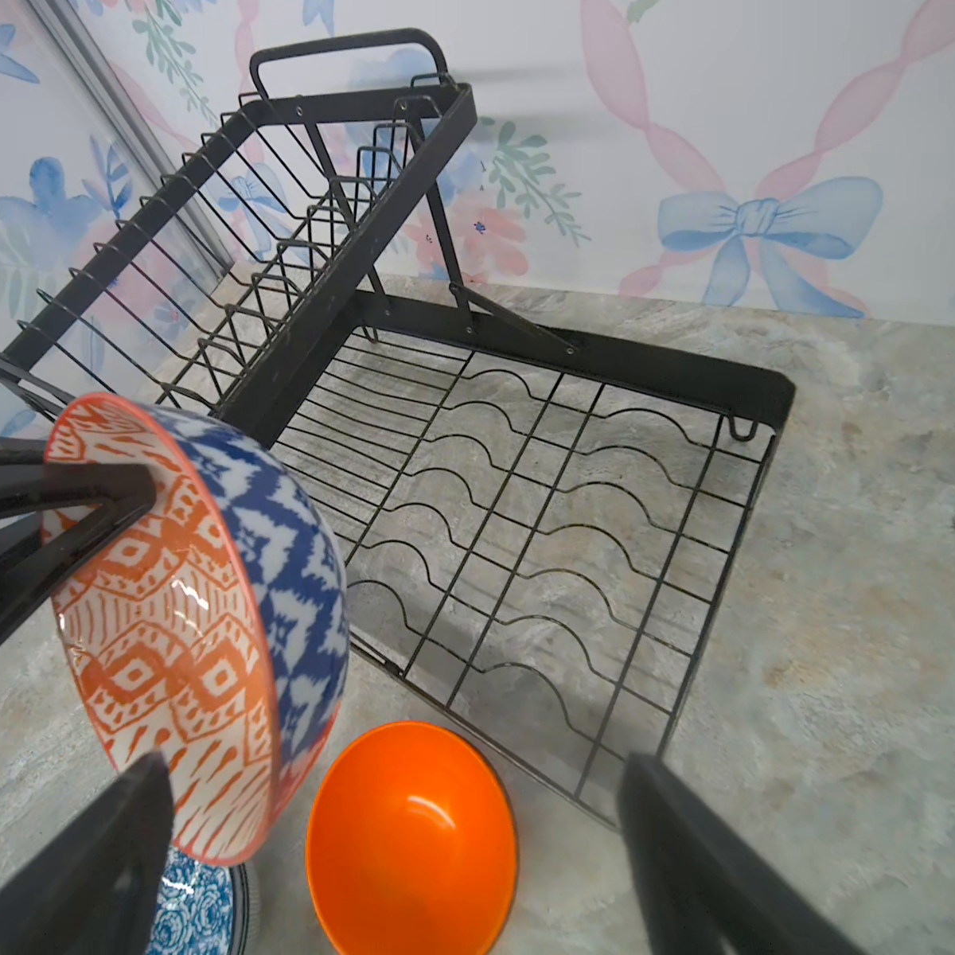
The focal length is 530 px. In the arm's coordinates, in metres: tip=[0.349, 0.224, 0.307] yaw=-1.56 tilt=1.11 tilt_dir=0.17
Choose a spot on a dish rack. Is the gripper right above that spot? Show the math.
Dish rack: pixel (664, 368)
Spot straight below the gripper: (544, 853)
Offset right in the image: about 0.140 m
Offset up in the image: about 0.277 m
Image right, in the arm's axes = (cos(yaw), sin(yaw)) = (cos(-1.56), sin(-1.56)) = (0.011, -1.000)
Image up, in the arm's axes = (-sin(yaw), cos(yaw)) = (1.000, 0.011)
Move = offset right * image right + offset up * image up = 0.140 * (0.011, -1.000) + 0.277 * (1.000, 0.011) = (0.279, -0.137) m
Target = tip + move = (0.349, 0.224) + (0.279, -0.137) = (0.628, 0.087) m
Distance to move = sqrt(0.279^2 + (-0.137)^2) = 0.311 m
Lined up (within 0.02 m)? 0.311 >= 0.02, so no
